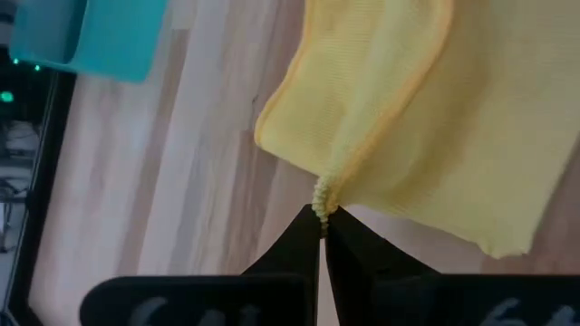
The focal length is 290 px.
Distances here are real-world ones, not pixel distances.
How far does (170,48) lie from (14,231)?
35.3 centimetres

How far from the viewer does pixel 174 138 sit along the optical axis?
278 millimetres

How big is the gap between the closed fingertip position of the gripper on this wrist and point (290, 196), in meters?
0.095

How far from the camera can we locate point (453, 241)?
5.94 inches

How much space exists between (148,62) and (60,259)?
0.284 meters

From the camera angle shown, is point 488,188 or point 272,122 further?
point 272,122

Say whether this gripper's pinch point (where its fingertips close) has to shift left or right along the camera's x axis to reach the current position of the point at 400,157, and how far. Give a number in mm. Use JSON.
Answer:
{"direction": "right", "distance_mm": 45}

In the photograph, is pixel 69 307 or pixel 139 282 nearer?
pixel 139 282

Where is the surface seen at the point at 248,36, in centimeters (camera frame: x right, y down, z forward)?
(-3.6, -10.7, 24.1)

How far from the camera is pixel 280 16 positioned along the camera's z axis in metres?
0.225

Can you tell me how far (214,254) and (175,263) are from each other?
1.96 inches

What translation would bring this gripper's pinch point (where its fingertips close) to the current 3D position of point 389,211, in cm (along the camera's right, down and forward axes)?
(4.0, 0.5, 4.3)

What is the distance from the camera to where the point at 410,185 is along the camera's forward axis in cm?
15.1

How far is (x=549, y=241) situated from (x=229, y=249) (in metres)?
0.195

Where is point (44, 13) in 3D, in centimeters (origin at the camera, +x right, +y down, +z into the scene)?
(-31.0, -19.2, 36.4)

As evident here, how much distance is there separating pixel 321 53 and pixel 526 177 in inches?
5.16

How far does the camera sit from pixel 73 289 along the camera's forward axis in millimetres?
351

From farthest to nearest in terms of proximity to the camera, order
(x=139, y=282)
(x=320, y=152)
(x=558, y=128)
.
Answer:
(x=320, y=152)
(x=558, y=128)
(x=139, y=282)

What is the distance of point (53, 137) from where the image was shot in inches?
15.91

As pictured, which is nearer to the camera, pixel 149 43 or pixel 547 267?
pixel 547 267

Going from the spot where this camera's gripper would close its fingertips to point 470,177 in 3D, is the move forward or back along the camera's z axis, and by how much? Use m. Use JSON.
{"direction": "forward", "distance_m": 0.033}

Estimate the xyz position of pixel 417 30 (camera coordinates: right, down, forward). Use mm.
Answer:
(63, -68, 146)

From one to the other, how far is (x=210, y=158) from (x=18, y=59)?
0.949ft

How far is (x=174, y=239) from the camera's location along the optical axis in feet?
0.867

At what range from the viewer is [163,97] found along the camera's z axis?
29.4cm

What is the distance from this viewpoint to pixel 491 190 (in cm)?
13.9

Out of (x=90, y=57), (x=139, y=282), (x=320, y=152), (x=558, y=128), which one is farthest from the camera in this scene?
(x=90, y=57)
